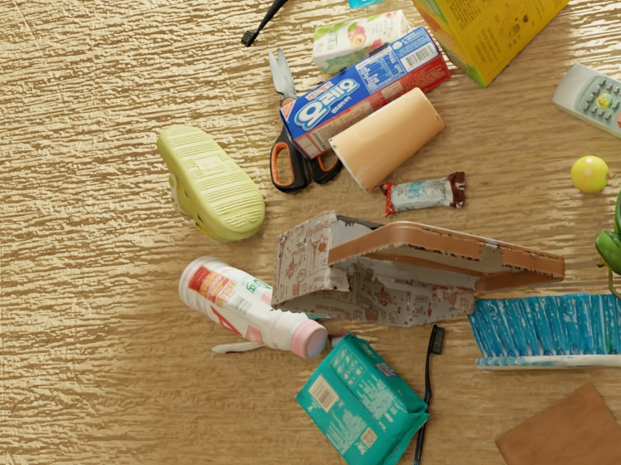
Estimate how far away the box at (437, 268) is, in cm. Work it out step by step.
Edge pixels: (278, 239), (564, 278)
Physical size across the view ≈ 27.2 cm
Size in the image = √((564 − 278)² + (278 − 239)²) = 289 px
Focal length ≈ 760 px
Distance from the camera = focal length × physical size ÷ size in the image = 760 × 27.2 ÷ 289 = 71.5 cm
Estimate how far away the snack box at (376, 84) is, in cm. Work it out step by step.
Edge pixels: (291, 136), (439, 50)
Physical size across the view ≈ 20.8 cm
Size in the image = √((439 − 291)² + (136 − 50)²) = 171 px
Distance from the camera = focal length × physical size ÷ size in the image = 760 × 20.8 ÷ 171 = 92.4 cm
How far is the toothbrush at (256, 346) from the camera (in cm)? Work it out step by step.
Edge pixels: (212, 351), (340, 340)
Physical size across the view ≈ 14.9 cm
Size in the image = √((340 − 212)² + (351 − 340)²) = 128 px
Distance from the camera = focal length × physical size ÷ size in the image = 760 × 14.9 ÷ 128 = 88.5 cm
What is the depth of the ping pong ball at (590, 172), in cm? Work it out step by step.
Edge pixels: (570, 175), (609, 175)
Physical size across the view ≈ 4.2 cm
Size in the image = 609 − 570 = 39 px
Distance from the camera = focal length × physical size ÷ size in the image = 760 × 4.2 ÷ 39 = 81.8 cm
